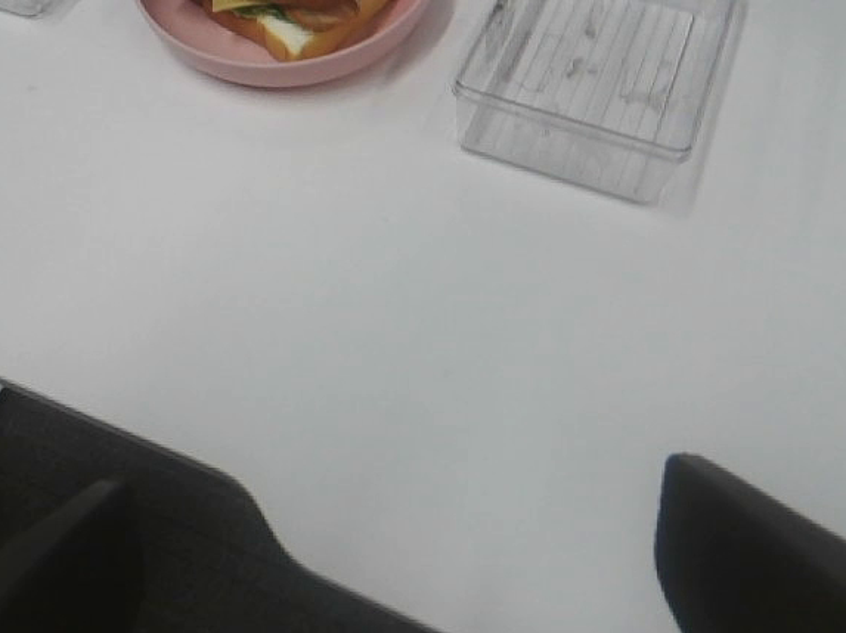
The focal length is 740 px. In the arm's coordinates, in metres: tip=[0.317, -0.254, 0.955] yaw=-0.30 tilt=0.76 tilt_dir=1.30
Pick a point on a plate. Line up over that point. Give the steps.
Plate: pixel (210, 47)
Going straight down, the gripper lands at: (386, 593)
Error right in the image ≈ -0.115 m
Error up in the image ≈ 0.337 m
Image right, in the arm's axes = (cos(yaw), sin(yaw)) = (cos(-0.30), sin(-0.30)) = (0.955, -0.296)
Image up, in the arm's axes = (-sin(yaw), cos(yaw)) = (0.296, 0.955)
Move = error right * image right + error up * image up = -0.115 * (0.955, -0.296) + 0.337 * (0.296, 0.955) = (-0.010, 0.356) m
Target = tip + move = (0.317, -0.254) + (-0.010, 0.356) = (0.307, 0.102) m
Distance to move = sqrt((-0.010)^2 + 0.356^2) = 0.356 m
Lined up already (within 0.02 m)? 0.356 >= 0.02, so no
